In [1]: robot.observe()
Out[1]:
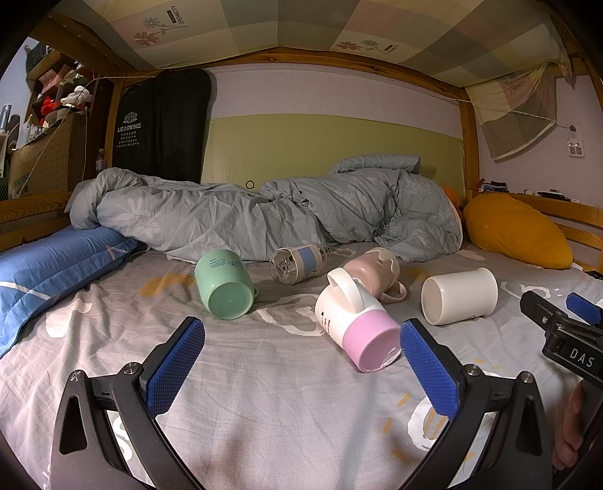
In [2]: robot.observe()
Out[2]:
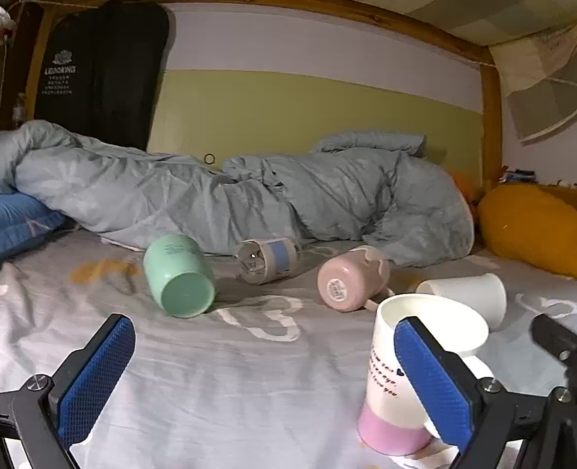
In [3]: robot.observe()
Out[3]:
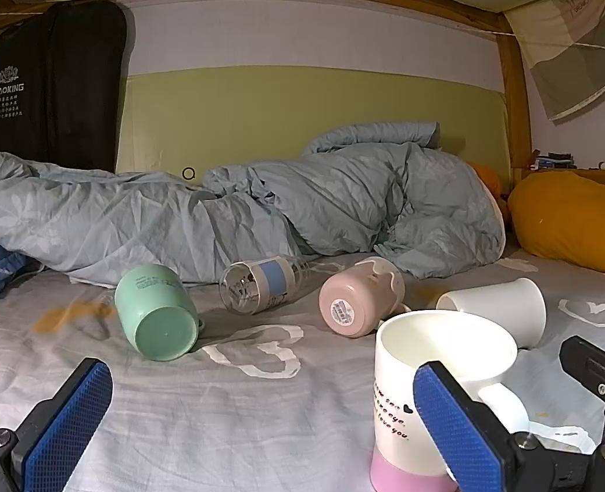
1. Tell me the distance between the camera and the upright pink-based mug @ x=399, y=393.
15.0 centimeters
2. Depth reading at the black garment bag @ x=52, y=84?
81.0 centimeters
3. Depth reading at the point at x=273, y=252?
67.9 centimeters
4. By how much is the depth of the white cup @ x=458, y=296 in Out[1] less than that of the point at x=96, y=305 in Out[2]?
5.2 centimeters
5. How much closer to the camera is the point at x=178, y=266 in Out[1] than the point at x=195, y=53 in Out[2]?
42.8 centimeters
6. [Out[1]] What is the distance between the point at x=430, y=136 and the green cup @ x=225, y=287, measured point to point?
129.6 centimeters
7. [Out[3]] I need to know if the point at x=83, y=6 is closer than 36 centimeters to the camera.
no
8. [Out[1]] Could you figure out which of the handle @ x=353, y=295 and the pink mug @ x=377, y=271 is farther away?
the pink mug
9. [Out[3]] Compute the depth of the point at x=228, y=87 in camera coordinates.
101.1 centimeters
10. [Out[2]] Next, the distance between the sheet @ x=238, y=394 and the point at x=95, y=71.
112.2 centimeters
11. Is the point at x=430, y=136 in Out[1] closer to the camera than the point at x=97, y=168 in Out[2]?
no
